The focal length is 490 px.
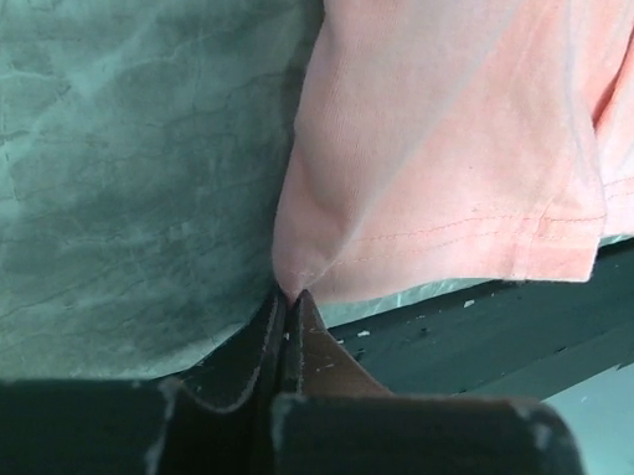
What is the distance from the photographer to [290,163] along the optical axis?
125 millimetres

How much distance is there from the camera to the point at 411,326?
0.194 meters

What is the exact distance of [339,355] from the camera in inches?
3.63

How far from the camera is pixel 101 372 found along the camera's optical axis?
5.37 inches

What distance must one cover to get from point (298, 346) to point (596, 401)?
37.1 cm

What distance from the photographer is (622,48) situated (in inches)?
5.89

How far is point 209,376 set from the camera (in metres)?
0.080

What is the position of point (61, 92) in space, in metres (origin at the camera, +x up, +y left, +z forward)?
(0.028, 0.049, 0.093)

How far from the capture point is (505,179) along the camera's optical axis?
0.509ft

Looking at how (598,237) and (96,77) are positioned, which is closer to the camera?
(96,77)

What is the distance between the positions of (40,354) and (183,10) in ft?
0.302

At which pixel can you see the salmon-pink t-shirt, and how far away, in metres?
(450, 127), 0.139 metres

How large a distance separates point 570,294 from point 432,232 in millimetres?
128

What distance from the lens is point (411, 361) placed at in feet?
0.684

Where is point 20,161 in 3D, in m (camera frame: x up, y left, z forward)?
(0.015, 0.060, 0.096)

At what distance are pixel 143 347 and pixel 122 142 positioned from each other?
64 millimetres

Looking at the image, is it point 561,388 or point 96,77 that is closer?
point 96,77
